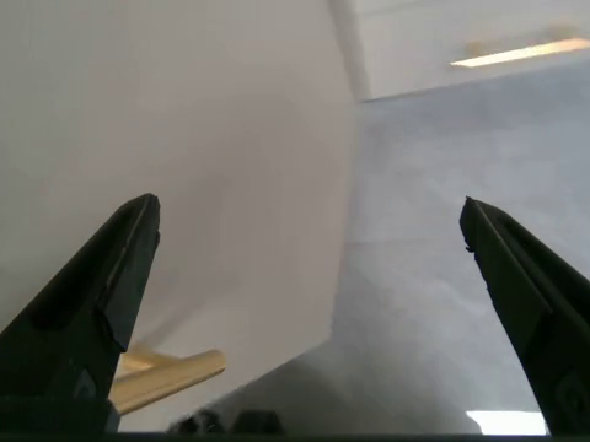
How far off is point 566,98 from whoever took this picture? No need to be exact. Around 69cm.
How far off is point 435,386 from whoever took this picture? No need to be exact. Around 66cm.
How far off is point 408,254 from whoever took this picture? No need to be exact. Around 72cm.
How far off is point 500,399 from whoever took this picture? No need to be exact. Around 63cm.
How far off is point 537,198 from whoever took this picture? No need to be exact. Around 67cm.
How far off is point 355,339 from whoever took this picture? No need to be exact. Around 71cm.
